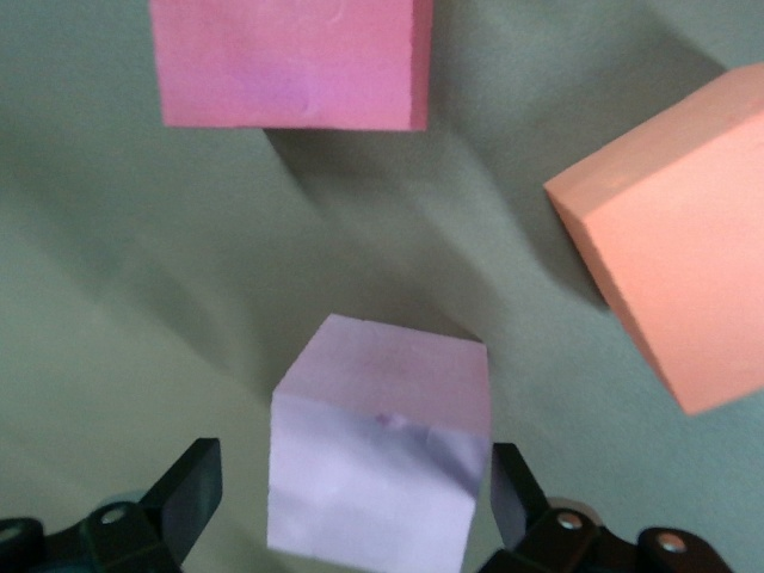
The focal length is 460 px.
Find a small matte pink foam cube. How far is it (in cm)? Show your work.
Position in the image: (380, 423)
Edges: (271, 426), (484, 468)
Span in pixels = √((484 − 271)² + (468 − 426)²) = 217 px
True span ≈ 6.0 cm
Distance from the camera = focal length × true span ÷ span in pixels = 460 × 6.0 ÷ 217 = 12.7 cm
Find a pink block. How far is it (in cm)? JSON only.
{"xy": [661, 209], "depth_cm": 9.9}
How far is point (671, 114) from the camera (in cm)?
13.5
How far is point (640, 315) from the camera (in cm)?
10.7
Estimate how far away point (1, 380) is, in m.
0.224
